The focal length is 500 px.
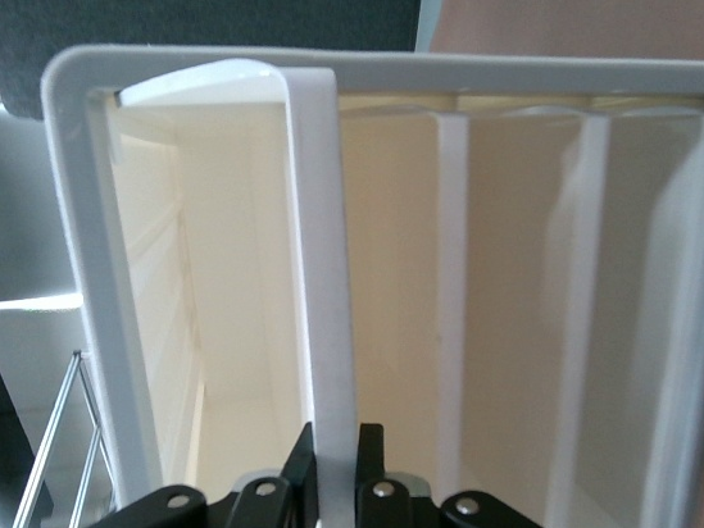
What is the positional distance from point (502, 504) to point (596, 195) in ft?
0.515

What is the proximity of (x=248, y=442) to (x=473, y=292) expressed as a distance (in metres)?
0.224

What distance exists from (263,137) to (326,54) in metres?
0.194

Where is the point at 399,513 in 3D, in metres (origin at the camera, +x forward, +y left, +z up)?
(0.107, -0.011, -0.055)

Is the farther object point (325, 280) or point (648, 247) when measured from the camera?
point (648, 247)

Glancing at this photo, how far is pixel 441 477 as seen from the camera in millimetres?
225

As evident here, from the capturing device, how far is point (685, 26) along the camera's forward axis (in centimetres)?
26.4

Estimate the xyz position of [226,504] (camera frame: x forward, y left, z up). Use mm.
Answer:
(119, 30, -58)

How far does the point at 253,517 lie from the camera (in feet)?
0.350

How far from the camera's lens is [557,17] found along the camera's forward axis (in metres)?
0.369

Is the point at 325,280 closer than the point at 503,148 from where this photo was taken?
Yes

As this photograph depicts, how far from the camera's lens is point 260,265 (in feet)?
1.346

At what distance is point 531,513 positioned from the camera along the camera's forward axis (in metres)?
0.272

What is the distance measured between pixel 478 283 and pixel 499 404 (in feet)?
0.261

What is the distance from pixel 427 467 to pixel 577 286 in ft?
0.365

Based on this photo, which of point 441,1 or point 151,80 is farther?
point 441,1

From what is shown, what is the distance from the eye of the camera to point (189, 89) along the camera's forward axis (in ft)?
0.488

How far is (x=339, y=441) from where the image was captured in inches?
5.31

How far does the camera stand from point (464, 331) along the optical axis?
0.210 m

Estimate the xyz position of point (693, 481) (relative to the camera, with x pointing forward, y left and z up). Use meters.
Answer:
(0.259, -0.188, -0.120)

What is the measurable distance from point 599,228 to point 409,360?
106mm

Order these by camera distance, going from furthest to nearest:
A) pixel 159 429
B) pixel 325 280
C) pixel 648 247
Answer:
pixel 648 247, pixel 159 429, pixel 325 280

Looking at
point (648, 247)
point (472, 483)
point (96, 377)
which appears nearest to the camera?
point (96, 377)
